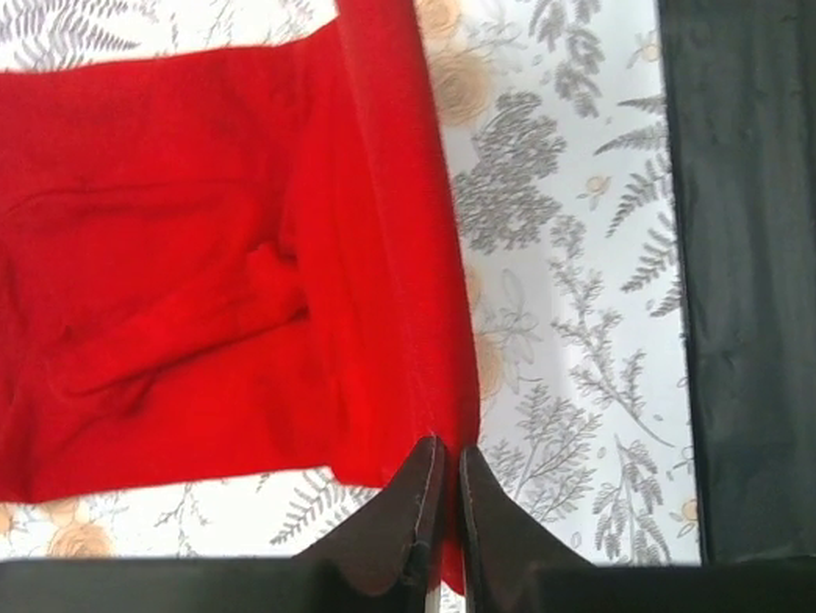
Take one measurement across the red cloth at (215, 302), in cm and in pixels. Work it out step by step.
Physical size ≈ 22.7 cm
Opposite edges: (204, 52), (224, 474)
Apparent size = √((224 - 204)² + (474 - 52)²) = 422 px
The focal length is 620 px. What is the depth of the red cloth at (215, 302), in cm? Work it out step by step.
Distance from the camera = focal length × physical size / apparent size = 620 × 22.7 / 422 = 33.4 cm
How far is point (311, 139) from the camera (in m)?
0.313
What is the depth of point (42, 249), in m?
0.333
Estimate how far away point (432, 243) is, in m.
0.147
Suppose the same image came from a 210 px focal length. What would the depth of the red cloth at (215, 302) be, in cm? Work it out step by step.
Distance from the camera = focal length × physical size / apparent size = 210 × 22.7 / 422 = 11.3 cm
